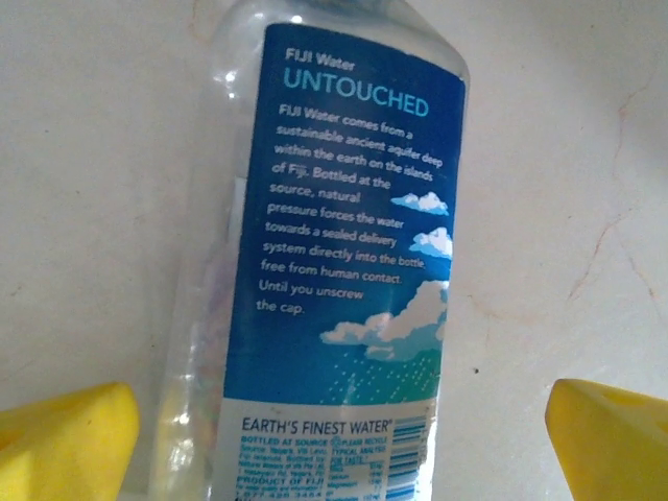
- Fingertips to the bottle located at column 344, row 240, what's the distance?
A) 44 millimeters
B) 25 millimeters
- A)
